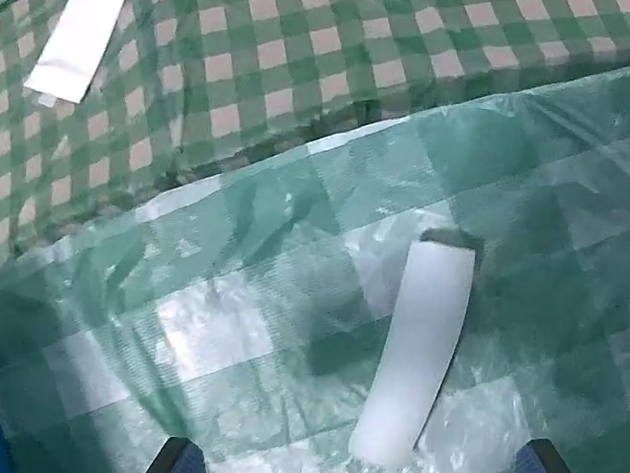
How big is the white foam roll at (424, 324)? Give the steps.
Physical size ≈ 7.6 cm
Edges: (381, 465), (454, 230)
Size in the image = √((454 − 381)² + (465 − 230)²) = 246 px
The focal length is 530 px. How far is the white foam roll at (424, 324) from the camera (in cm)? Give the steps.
Depth = focal length × physical size / size in the image = 530 × 7.6 / 246 = 16.4 cm
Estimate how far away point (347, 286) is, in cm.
16.8
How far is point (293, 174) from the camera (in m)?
0.169
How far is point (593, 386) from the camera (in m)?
0.158
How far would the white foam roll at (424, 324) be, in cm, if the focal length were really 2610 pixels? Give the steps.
Depth = focal length × physical size / size in the image = 2610 × 7.6 / 246 = 80.6 cm
